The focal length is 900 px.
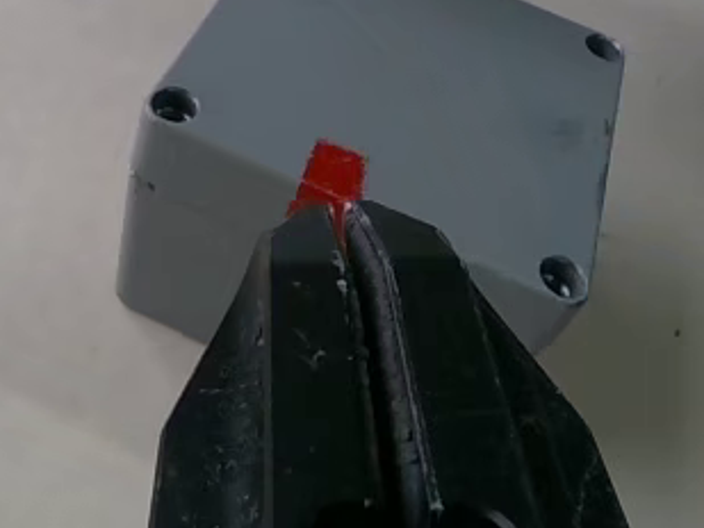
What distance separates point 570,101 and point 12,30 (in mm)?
135

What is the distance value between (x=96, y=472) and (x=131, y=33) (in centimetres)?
11.5

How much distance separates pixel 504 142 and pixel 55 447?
0.095m

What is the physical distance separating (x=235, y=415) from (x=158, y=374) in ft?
0.369

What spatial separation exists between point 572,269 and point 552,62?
0.049 m

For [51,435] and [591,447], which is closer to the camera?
[591,447]

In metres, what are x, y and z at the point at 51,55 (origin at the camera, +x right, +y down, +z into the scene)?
(-0.074, -0.051, 0.211)

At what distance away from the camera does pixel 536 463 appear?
66 mm

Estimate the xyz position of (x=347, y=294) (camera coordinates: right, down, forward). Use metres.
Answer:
(-0.001, 0.002, 0.075)

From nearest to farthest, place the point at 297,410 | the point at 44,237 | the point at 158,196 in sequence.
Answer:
the point at 297,410 → the point at 158,196 → the point at 44,237

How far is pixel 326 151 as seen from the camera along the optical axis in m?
0.141

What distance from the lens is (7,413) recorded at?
16.1 centimetres

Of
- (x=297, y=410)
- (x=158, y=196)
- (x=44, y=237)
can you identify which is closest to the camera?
(x=297, y=410)

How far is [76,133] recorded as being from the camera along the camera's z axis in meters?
0.200

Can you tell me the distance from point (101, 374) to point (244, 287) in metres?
0.102

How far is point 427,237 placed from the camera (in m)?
0.084

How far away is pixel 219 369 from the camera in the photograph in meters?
0.071

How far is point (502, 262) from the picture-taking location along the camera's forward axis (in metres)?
0.138

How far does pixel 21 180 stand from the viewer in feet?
0.619

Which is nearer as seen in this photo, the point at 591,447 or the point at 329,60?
the point at 591,447

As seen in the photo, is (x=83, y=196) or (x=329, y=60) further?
(x=83, y=196)

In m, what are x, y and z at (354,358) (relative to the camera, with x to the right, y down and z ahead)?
(0.000, 0.007, 0.069)

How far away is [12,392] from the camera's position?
16.4 cm
